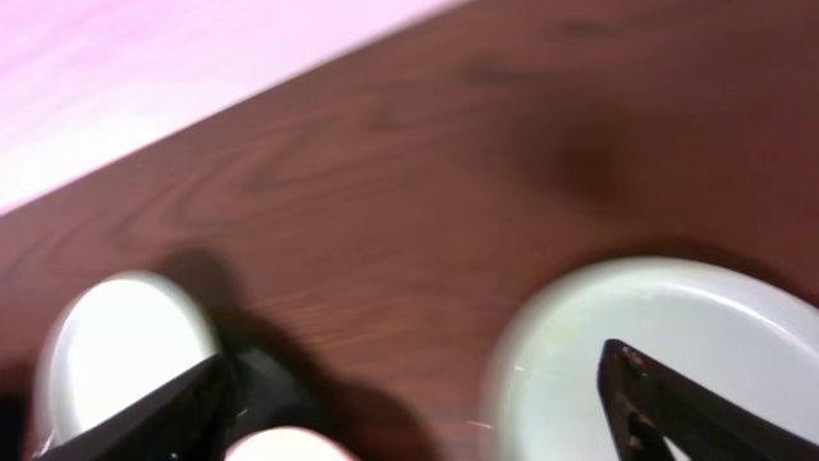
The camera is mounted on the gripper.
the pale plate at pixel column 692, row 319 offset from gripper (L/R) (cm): right by 16.2
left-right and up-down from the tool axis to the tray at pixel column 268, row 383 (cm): left by 11.0, then down by 17.5
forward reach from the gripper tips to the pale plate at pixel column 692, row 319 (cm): 12.0
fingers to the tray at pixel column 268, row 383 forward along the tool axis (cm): 17.4
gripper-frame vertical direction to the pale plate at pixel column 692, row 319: down
